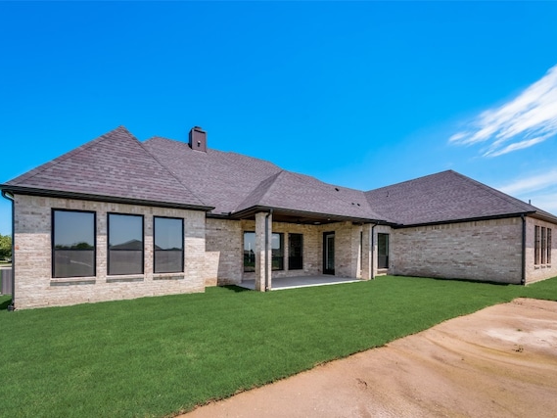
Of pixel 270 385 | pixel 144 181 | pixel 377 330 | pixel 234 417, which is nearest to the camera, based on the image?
pixel 234 417

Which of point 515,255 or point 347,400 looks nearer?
point 347,400

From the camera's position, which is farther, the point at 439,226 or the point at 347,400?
the point at 439,226

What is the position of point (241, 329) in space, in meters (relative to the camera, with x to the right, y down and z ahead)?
(-0.85, 2.81, 6.25)

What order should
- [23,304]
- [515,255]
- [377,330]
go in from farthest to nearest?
1. [515,255]
2. [23,304]
3. [377,330]

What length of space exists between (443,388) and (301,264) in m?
12.8

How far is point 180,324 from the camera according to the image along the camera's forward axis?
6.70 metres

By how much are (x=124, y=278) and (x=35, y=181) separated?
13.5ft

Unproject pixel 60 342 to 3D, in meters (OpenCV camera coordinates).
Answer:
(-4.44, 2.72, 5.59)

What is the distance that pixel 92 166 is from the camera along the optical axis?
994 cm

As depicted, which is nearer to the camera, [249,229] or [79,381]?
[79,381]

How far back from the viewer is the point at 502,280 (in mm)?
13416

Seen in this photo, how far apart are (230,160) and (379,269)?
12279mm

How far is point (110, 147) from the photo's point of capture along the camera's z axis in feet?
35.7

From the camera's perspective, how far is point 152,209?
10.3 metres

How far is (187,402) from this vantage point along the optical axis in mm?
3360

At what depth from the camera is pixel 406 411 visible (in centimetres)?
325

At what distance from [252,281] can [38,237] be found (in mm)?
8988

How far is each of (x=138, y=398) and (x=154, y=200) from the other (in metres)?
7.74

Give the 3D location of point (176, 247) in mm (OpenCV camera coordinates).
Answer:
(-4066, 1544, 10863)

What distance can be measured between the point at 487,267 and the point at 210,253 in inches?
567

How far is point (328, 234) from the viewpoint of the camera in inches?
666

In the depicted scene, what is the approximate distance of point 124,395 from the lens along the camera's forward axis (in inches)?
139
